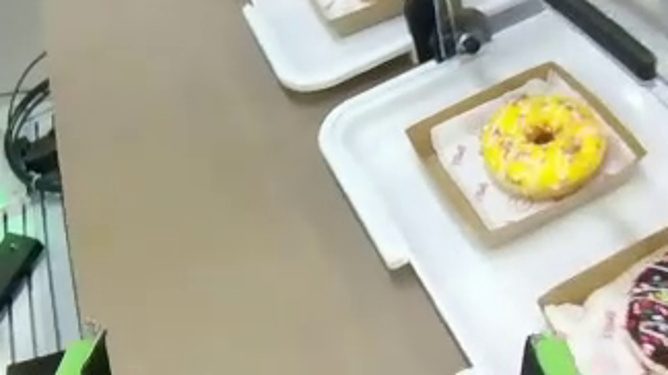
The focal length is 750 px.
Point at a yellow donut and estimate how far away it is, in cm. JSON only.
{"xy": [541, 145], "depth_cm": 56.5}
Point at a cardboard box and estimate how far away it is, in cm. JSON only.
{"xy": [495, 237], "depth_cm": 52.2}
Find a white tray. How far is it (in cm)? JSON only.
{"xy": [308, 54], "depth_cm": 74.3}
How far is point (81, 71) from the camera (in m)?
0.884
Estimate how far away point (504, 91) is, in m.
0.602
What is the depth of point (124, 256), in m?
0.637
